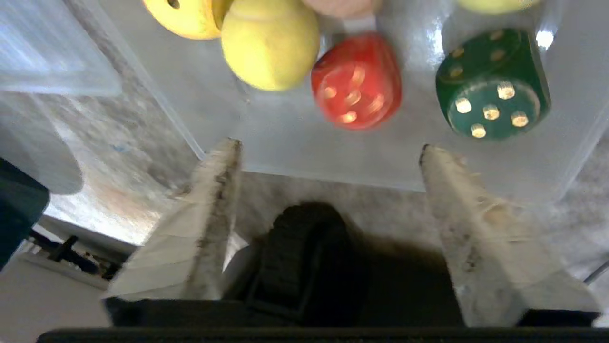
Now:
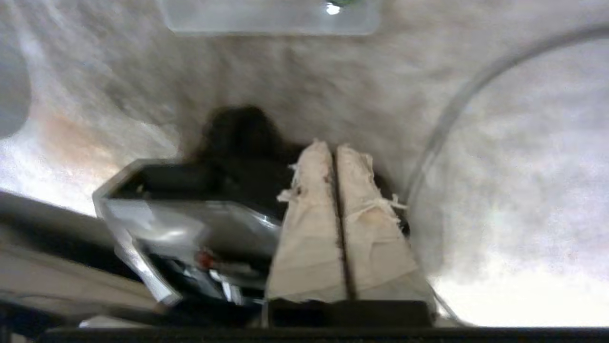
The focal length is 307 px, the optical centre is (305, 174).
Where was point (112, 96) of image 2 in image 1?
[157, 177]
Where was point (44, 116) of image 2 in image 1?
[97, 184]
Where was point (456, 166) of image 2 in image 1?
out of view
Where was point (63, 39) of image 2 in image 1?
[94, 128]
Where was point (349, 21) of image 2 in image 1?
hidden
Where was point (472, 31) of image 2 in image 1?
out of view
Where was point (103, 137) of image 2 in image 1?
[155, 206]
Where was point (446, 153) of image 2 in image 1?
out of view
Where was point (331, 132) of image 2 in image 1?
[431, 235]
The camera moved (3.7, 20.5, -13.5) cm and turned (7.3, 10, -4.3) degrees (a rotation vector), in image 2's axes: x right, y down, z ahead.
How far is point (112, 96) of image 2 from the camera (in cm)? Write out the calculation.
Same point in image 1: (157, 177)
Lens distortion: small
Corrected for the turn = (157, 177) rotated by (-7.3, -10, 4.3) degrees = (81, 204)
Shift in y = 204 − 96 = 108 px
Pixels from centre = 204 − 174 = 30 px
Depth = (focal length × move down − pixels from centre × move ahead) ÷ shift = (307 × 20.5 − 30 × (-13.5)) ÷ 108 = (6293.5 − (-405)) ÷ 108 = 6698.5 ÷ 108 = 62.0 cm
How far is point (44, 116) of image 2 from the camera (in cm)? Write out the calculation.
Same point in image 1: (97, 184)
Lens distortion: small
Corrected for the turn = (97, 184) rotated by (-7.3, -10, 4.3) degrees = (3, 208)
Shift in y = 208 − 116 = 92 px
Pixels from centre = 208 − 174 = 34 px
Depth = (focal length × move down − pixels from centre × move ahead) ÷ shift = (307 × 20.5 − 34 × (-13.5)) ÷ 92 = (6293.5 − (-459)) ÷ 92 = 6752.5 ÷ 92 = 73.4 cm
